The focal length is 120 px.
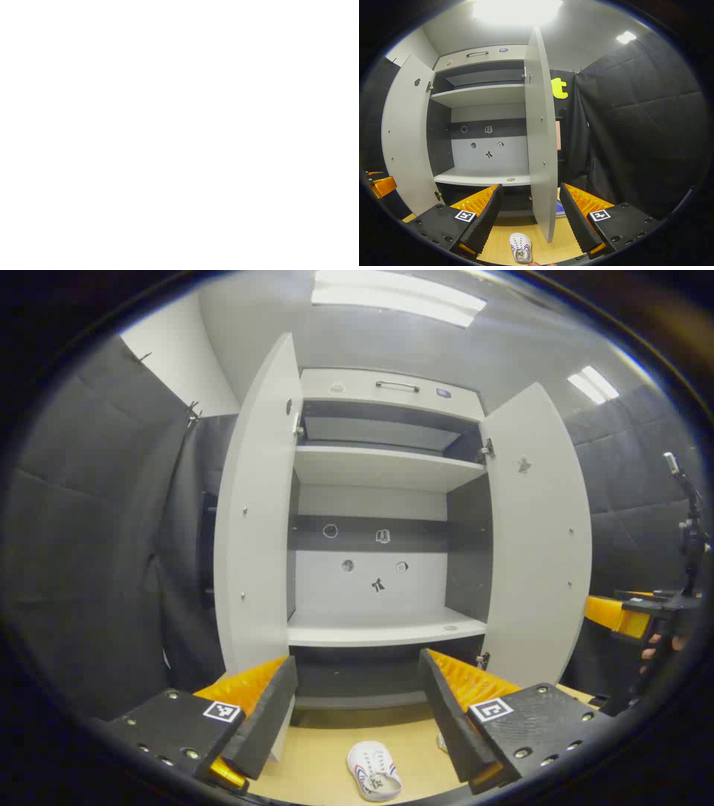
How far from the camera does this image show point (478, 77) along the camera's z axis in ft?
1.899

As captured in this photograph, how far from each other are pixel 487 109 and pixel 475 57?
0.382 m

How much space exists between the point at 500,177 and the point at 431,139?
40.6cm

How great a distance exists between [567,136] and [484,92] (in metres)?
0.831

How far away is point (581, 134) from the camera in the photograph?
1.086m

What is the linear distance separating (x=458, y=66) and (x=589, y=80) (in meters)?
1.116

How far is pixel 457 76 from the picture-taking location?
1.623 ft

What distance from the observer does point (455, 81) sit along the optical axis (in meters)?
0.542

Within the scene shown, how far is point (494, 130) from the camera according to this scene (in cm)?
68.5

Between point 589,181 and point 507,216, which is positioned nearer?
point 507,216

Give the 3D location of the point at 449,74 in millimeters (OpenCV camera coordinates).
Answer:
(-495, -385, 453)

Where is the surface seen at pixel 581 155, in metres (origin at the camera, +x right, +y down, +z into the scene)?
(0.431, 0.241, 1.037)

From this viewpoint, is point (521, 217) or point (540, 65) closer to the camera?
point (540, 65)

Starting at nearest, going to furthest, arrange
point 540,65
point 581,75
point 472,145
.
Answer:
point 540,65, point 472,145, point 581,75

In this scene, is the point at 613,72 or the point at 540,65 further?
the point at 613,72

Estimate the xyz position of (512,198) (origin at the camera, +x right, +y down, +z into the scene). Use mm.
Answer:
(-128, 415, 559)

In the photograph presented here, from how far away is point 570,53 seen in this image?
121.5cm

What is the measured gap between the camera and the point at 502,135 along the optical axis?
27.41 inches

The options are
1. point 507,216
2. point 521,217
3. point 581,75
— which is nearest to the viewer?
point 507,216

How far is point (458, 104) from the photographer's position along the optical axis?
575 mm

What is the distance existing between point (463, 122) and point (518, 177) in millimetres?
508

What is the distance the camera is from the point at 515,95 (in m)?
0.587

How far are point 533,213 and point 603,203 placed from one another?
0.452m
